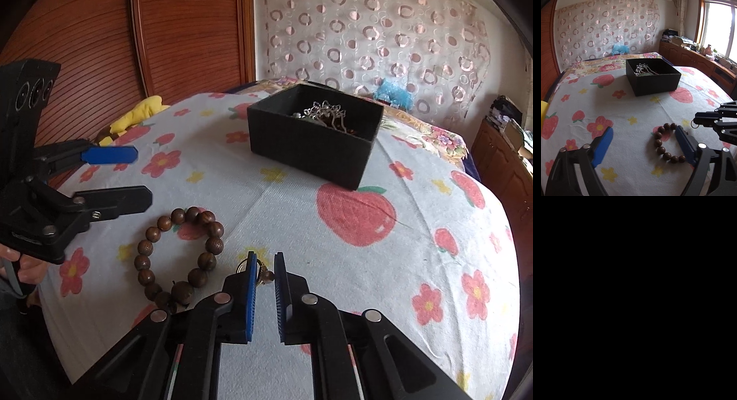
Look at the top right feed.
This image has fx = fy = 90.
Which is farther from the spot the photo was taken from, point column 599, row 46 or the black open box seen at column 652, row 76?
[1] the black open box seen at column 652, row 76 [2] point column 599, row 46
2
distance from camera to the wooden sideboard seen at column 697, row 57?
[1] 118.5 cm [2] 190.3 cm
1
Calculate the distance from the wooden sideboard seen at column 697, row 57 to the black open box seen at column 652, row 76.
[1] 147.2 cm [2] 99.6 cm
1
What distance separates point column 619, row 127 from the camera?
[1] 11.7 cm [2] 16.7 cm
2
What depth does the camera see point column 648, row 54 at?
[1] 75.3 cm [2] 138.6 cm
2
